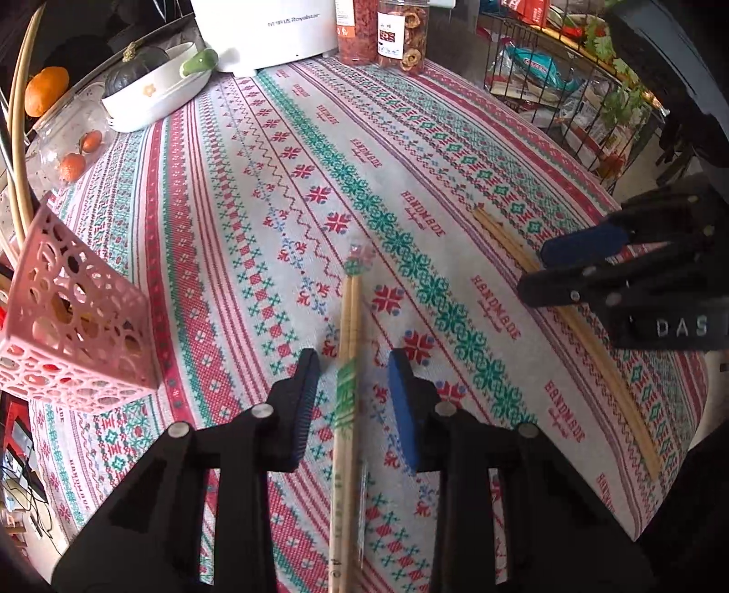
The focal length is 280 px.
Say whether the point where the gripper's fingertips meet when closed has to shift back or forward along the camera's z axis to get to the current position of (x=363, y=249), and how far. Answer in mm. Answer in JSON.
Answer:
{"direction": "forward", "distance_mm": 23}

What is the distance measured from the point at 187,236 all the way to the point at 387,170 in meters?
0.146

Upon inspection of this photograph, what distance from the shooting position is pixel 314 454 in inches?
4.30

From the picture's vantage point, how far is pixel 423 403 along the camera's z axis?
0.260 feet

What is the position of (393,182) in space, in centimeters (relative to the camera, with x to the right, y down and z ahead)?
(2.8, -7.0, 17.8)

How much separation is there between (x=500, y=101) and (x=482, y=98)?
25 millimetres

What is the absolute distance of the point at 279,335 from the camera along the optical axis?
0.135 m

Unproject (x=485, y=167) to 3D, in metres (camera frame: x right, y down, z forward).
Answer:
(0.102, -0.092, 0.183)

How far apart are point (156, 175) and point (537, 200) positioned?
1.073 feet

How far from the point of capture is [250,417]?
0.241 feet

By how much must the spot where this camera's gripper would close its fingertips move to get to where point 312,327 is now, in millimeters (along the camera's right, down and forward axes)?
(-19, -15, 6)

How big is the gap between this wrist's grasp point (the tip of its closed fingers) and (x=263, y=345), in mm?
45

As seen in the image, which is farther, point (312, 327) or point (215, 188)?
point (215, 188)

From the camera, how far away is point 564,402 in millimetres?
106

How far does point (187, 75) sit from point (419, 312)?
1.233 ft

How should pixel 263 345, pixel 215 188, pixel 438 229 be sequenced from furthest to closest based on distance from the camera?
1. pixel 215 188
2. pixel 438 229
3. pixel 263 345

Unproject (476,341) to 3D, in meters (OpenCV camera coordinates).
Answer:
(0.062, 0.027, 0.128)

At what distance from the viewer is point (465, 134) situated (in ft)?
0.665

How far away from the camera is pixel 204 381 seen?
4.93 inches

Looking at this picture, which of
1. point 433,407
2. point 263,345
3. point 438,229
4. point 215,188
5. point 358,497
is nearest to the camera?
point 433,407

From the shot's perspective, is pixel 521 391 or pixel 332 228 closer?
pixel 521 391

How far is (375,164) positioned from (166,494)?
20.8 centimetres

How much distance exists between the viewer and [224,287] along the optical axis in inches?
5.84

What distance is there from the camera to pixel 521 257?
14.7 cm

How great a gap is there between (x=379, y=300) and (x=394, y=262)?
25mm

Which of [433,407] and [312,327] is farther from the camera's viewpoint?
[312,327]

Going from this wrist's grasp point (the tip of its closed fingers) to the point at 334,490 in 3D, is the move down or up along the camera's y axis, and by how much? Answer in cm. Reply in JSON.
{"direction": "down", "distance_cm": 5.3}
